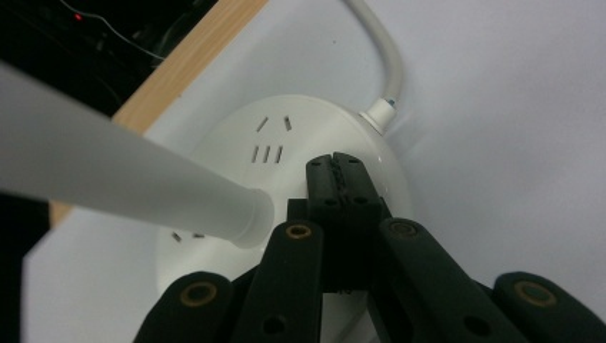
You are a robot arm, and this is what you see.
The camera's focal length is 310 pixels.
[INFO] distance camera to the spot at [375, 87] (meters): 0.152
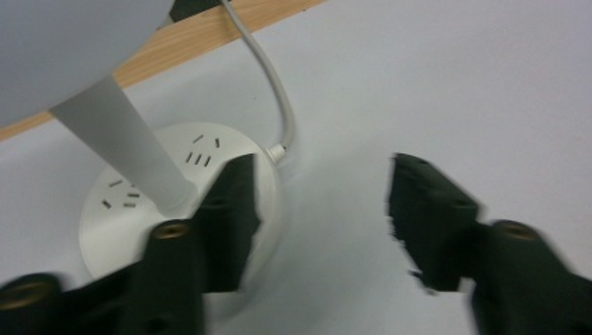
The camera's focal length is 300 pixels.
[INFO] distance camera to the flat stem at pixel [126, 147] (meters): 0.118
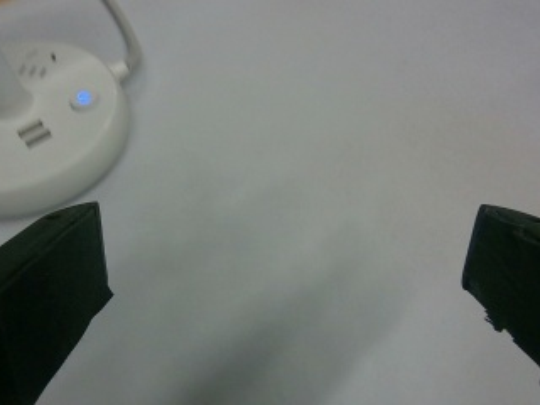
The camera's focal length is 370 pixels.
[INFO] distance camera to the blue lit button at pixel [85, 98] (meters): 0.202
